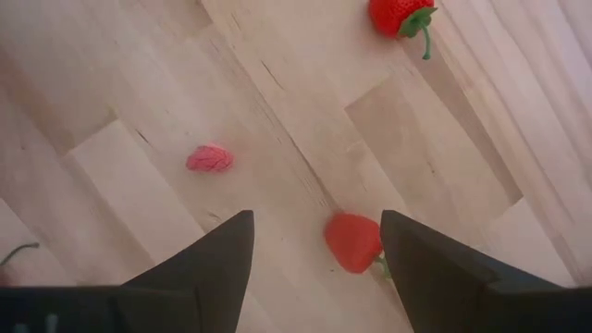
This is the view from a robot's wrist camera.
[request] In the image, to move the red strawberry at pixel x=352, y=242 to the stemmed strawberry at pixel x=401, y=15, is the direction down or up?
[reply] up
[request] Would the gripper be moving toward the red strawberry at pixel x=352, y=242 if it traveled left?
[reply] no
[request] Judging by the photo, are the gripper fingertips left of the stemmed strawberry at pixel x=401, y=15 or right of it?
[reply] left
